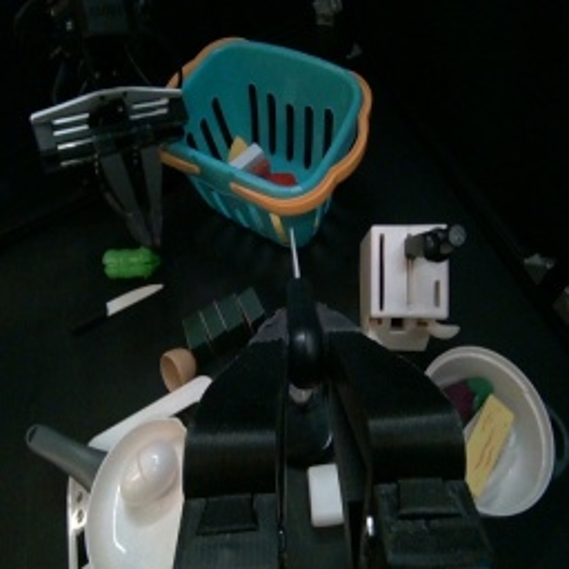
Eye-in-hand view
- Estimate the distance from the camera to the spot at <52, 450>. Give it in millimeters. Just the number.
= 354
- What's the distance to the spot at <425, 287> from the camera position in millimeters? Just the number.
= 348
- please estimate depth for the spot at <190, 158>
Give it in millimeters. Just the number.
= 392
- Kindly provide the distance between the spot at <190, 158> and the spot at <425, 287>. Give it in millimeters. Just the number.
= 274
